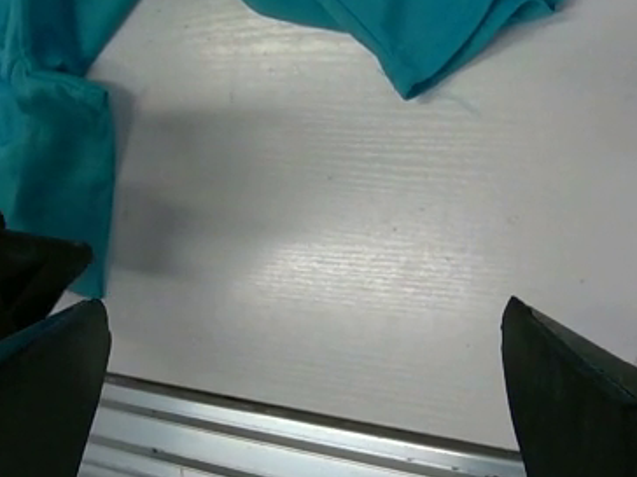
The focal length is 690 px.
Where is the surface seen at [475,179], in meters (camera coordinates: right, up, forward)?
(0.077, 0.029, 0.337)

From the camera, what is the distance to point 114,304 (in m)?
0.45

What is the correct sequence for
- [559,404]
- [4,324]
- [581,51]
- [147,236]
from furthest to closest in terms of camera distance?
[147,236], [4,324], [581,51], [559,404]

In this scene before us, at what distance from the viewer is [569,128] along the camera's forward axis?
0.31 metres

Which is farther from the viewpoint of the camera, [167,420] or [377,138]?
[167,420]

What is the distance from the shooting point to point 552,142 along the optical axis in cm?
31.8

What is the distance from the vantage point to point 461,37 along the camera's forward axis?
12.29 inches

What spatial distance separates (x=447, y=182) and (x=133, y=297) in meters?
0.22

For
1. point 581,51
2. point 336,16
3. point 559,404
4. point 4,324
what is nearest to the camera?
point 559,404

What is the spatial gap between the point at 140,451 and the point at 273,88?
260 millimetres

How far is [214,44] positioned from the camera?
38.8 centimetres

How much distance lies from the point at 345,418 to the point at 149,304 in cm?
14.6

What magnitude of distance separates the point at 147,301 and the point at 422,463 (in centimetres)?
19.6

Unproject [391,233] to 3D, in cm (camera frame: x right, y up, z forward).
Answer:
(3.8, 0.3, 36.1)

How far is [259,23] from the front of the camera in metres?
0.37

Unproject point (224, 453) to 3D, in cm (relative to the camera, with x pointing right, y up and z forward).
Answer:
(-5.9, -13.5, 43.3)

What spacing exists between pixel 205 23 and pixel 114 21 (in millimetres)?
66

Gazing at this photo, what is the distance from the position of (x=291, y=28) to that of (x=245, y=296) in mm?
154

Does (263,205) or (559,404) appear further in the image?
(263,205)

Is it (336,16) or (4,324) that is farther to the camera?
(4,324)

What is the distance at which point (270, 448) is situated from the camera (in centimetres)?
41.7

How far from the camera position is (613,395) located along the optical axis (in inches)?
3.59

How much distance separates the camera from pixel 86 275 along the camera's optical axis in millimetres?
457
